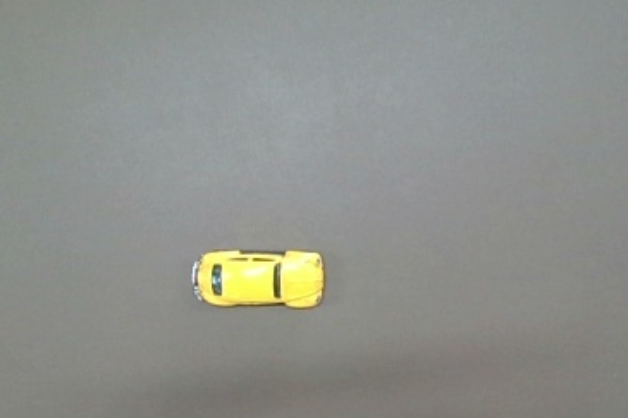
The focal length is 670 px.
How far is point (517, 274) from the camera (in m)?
0.582
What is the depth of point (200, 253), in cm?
57.6
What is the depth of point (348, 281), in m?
0.581
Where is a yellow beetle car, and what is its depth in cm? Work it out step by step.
Pixel: (227, 277)
Endpoints: (191, 277), (322, 279)
Size in the image = √((322 - 191)² + (279 - 277)²) = 131 px
Physical size ≈ 11.1 cm
Distance from the camera = focal length × physical size / size in the image = 670 × 11.1 / 131 = 56.8 cm
